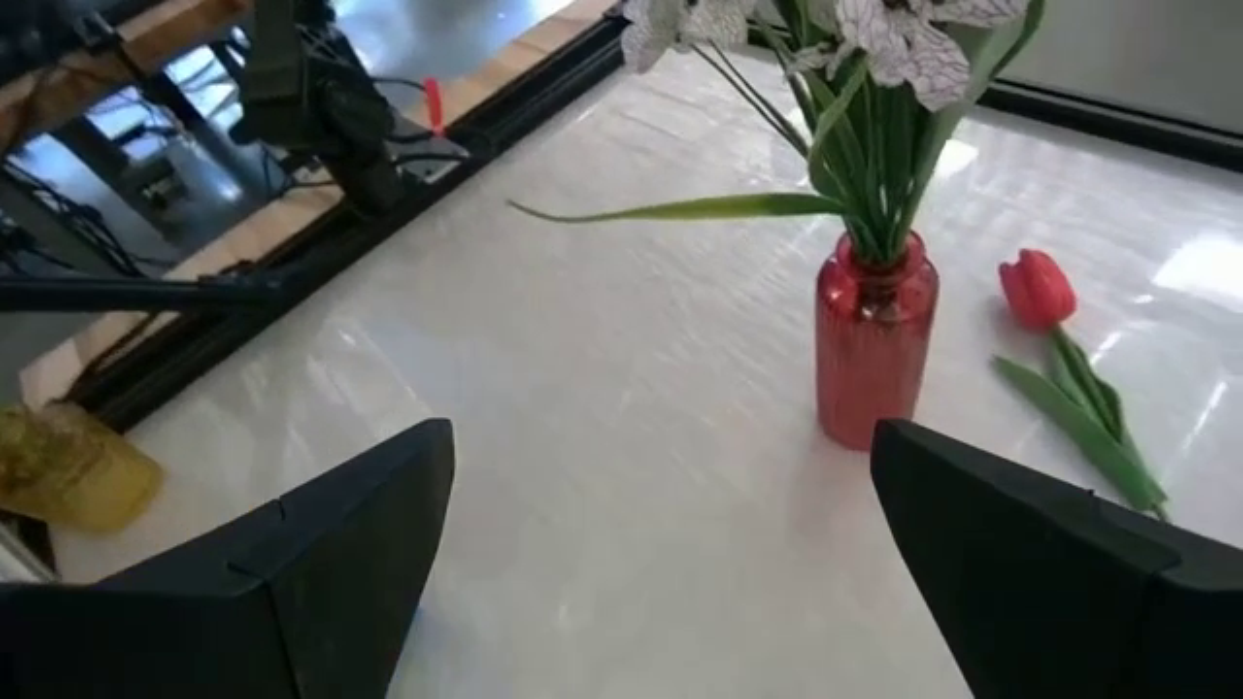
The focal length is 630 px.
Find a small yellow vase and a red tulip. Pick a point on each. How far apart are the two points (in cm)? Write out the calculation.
Small yellow vase: pixel (80, 478), depth: about 42.4 cm
Red tulip: pixel (1038, 290), depth: about 34.9 cm
Difference across the image: about 61.3 cm
Depth difference = 42.4 - 34.9 = 7.5 cm
Straight-line distance = sqrt(difference across the image^2 + depth difference^2) = sqrt(61.3^2 + 7.5^2) = 61.8 cm
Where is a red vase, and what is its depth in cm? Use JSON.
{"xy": [874, 301], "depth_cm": 26.1}
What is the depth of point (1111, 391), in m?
0.320
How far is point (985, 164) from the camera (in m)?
0.454
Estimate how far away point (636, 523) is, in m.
0.358
